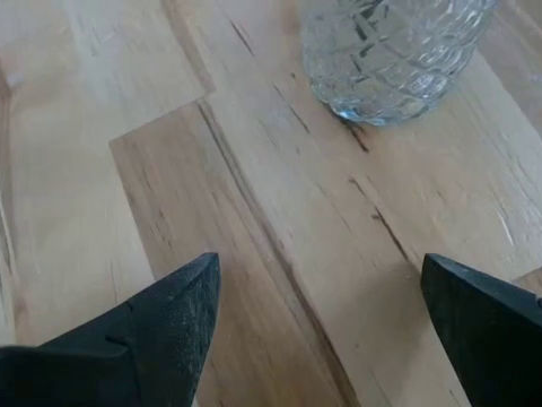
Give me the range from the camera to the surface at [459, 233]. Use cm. 11.1cm.
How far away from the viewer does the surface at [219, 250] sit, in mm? 122mm.
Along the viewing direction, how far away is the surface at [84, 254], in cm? 12.9cm.
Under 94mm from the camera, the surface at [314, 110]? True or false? False.
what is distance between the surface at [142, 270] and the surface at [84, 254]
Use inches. 0.9in.
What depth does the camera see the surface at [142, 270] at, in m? 0.124m.
